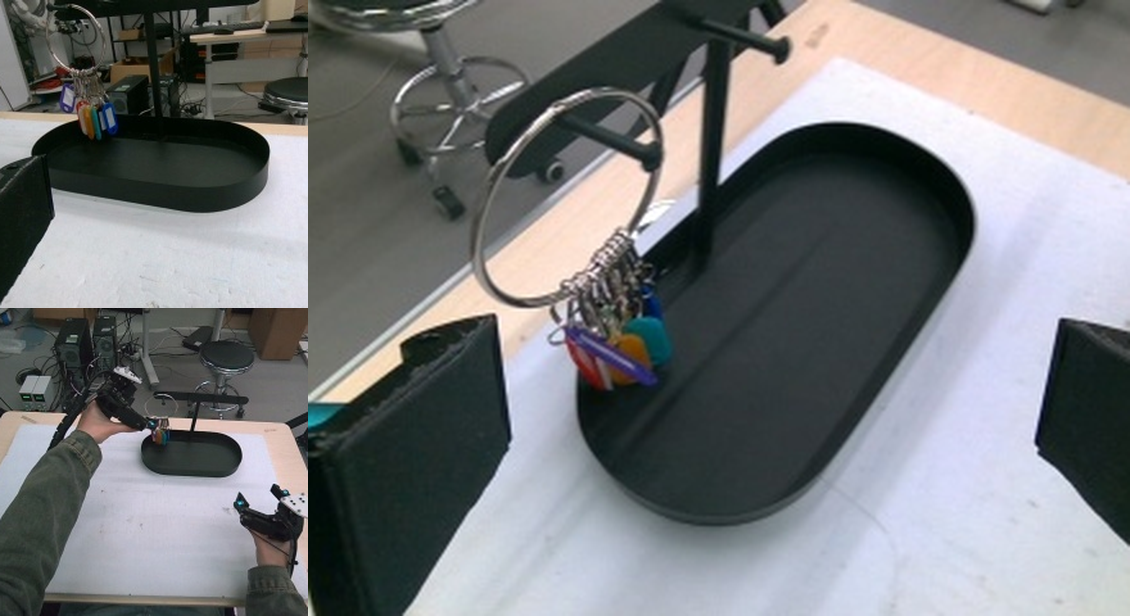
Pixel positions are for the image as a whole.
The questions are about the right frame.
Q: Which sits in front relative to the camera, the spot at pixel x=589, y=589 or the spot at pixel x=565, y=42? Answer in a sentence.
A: Looking at the spot at pixel x=589, y=589 and the spot at pixel x=565, y=42, what sits nearer the lens is the spot at pixel x=589, y=589.
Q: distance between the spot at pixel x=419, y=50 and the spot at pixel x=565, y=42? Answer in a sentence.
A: The direct distance between the spot at pixel x=419, y=50 and the spot at pixel x=565, y=42 works out to 386 millimeters.
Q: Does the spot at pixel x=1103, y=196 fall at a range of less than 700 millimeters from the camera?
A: Yes.
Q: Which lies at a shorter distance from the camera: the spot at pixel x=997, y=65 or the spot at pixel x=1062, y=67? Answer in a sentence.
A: Of the spot at pixel x=997, y=65 and the spot at pixel x=1062, y=67, nearest the camera position is the spot at pixel x=997, y=65.
